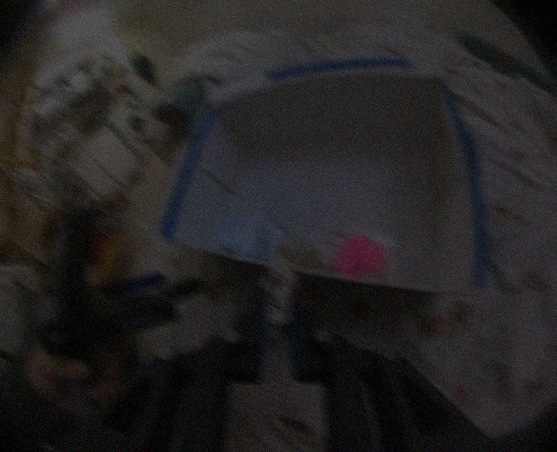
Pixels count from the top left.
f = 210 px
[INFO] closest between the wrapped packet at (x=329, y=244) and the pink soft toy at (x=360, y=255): the pink soft toy
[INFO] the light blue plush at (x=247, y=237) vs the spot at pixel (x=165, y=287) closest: the spot at pixel (x=165, y=287)
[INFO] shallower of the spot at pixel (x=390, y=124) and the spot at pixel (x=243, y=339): the spot at pixel (x=243, y=339)
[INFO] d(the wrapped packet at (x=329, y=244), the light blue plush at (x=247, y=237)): 104 mm
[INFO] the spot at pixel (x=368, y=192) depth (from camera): 273 mm
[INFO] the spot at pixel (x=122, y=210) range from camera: 1798 mm
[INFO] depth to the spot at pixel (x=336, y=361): 64 mm
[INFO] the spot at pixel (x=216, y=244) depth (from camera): 241 mm
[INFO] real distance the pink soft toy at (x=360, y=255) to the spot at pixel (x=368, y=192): 109 mm
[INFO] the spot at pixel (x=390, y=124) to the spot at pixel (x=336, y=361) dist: 315 mm
